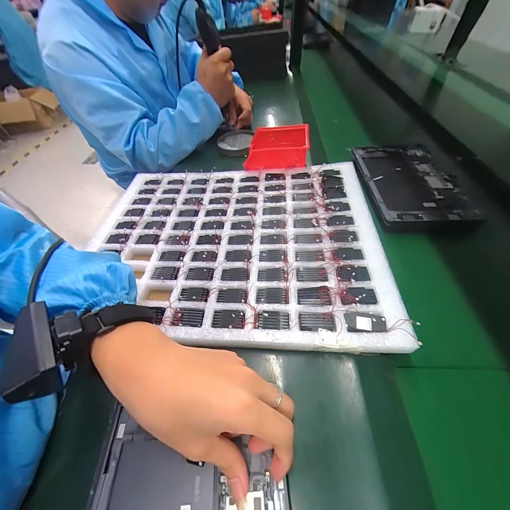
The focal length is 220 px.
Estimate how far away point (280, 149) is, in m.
0.475
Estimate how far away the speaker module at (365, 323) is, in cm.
26.1
